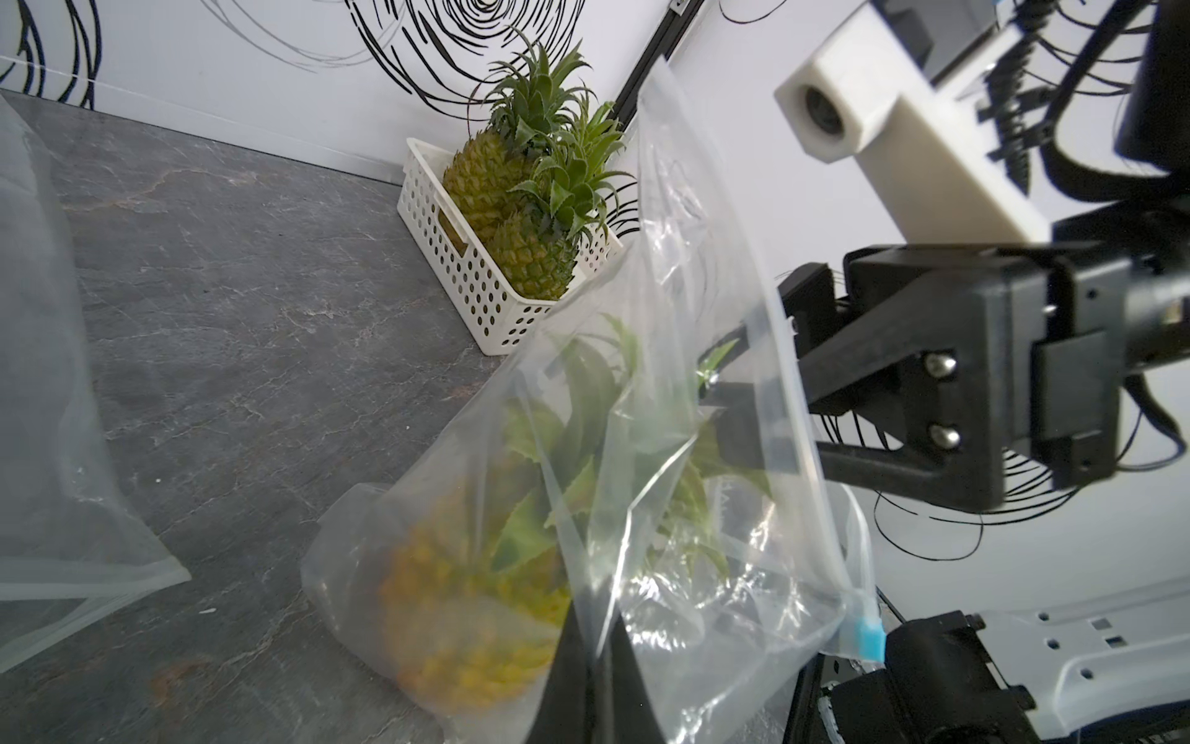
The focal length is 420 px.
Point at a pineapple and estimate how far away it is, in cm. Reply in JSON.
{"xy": [568, 190], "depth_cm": 38.0}
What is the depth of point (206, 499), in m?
0.22
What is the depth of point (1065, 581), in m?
0.52
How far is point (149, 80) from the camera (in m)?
0.38
